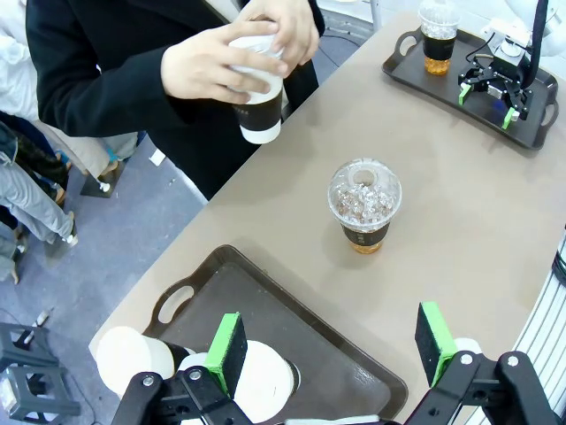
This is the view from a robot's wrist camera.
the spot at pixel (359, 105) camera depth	62.9cm
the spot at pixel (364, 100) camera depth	63.2cm
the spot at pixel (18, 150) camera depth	168.6cm
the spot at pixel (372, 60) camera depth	68.0cm
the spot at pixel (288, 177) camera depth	59.5cm
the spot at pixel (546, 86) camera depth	53.7cm
